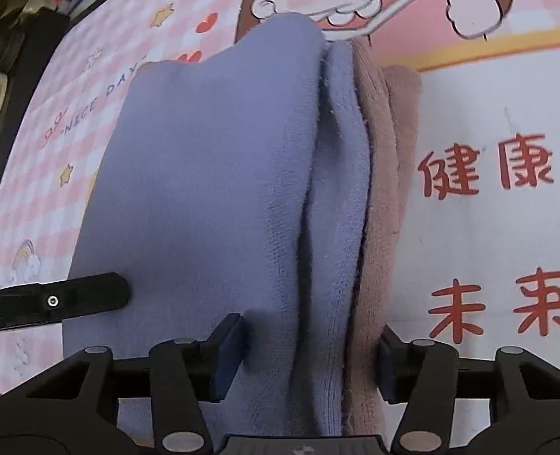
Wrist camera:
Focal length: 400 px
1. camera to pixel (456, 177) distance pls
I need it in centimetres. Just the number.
16.8
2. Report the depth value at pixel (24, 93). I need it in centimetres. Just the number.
56.1
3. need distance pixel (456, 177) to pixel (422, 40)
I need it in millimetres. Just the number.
89
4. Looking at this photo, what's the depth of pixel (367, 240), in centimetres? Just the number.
12.1
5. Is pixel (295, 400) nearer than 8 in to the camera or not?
Yes.
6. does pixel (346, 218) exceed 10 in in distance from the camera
No.
